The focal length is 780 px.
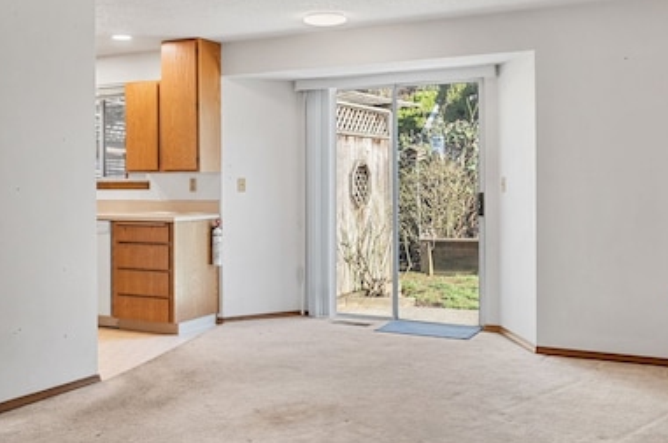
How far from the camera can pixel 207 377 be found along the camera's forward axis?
451 cm

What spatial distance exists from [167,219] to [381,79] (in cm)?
198

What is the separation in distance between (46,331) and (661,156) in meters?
3.67

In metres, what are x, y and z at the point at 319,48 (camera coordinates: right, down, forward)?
(-0.11, -1.32, 5.86)

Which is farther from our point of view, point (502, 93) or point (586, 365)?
point (502, 93)

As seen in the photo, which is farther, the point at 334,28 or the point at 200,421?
the point at 334,28

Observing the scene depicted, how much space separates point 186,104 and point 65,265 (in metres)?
2.18

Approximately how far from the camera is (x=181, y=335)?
577cm

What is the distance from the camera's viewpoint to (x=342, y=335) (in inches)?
226

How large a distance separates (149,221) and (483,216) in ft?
8.21

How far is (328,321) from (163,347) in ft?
4.90

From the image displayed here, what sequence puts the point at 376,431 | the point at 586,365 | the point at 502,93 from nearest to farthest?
1. the point at 376,431
2. the point at 586,365
3. the point at 502,93

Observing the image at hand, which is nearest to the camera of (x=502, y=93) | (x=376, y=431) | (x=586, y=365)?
(x=376, y=431)

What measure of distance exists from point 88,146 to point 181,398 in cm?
149

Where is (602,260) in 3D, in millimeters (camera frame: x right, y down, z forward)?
(1646, 233, 4936)

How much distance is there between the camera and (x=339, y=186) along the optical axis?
21.7 feet

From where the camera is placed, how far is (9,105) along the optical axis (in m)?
3.78

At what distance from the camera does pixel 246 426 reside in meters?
3.62

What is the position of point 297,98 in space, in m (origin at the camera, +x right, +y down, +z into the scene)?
(-0.31, -1.04, 6.57)

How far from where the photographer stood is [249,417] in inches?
148

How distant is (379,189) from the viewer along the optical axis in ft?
21.2

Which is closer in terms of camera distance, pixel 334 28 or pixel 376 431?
pixel 376 431

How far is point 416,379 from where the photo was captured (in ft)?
14.7
